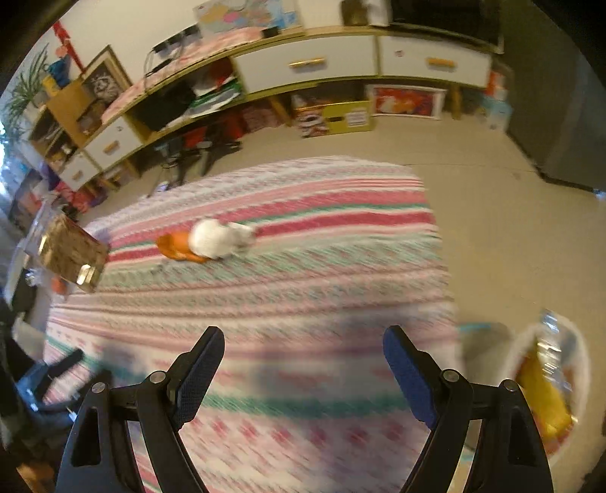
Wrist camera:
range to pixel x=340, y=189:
22.4cm
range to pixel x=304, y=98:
71.1cm
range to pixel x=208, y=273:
21.5cm
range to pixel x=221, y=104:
64.9cm
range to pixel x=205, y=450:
14.2cm
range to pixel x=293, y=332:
17.5cm
